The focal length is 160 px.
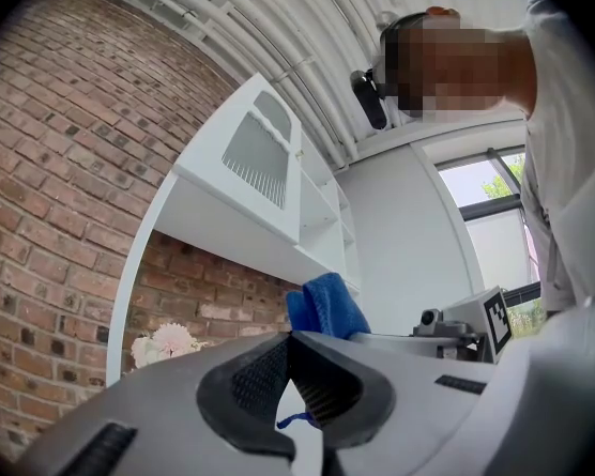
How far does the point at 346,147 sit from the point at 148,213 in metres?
1.618

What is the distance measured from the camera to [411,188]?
1.277m

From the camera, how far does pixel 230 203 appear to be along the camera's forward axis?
260 mm

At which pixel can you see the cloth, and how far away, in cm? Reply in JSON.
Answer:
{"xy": [330, 306], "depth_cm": 12.0}

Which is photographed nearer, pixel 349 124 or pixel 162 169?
pixel 162 169

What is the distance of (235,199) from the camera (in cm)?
25.9

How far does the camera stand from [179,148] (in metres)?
0.482

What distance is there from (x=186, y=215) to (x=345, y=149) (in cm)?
157.0

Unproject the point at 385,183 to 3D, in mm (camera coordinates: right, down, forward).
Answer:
(853, -533, 1440)

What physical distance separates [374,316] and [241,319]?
969mm

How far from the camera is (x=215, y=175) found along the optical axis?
0.765 feet

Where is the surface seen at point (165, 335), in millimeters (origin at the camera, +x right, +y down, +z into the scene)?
(-192, 141, 169)

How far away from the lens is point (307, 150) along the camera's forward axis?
2.638ft

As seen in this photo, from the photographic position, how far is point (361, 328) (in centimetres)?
12.0

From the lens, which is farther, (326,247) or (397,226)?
(397,226)

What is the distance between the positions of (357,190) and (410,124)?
3.338 ft

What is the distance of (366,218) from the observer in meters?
1.413

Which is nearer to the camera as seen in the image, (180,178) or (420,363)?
(420,363)
